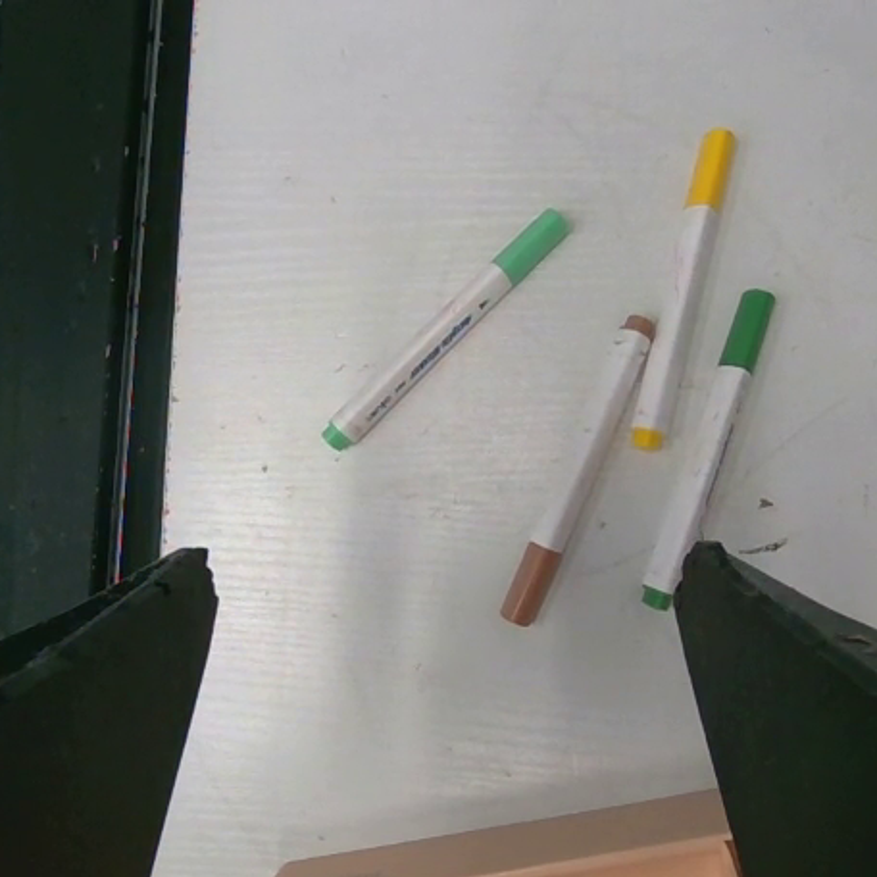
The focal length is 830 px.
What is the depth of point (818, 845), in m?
0.09
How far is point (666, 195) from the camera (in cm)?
31.8
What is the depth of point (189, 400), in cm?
33.3
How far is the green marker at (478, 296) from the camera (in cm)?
31.6
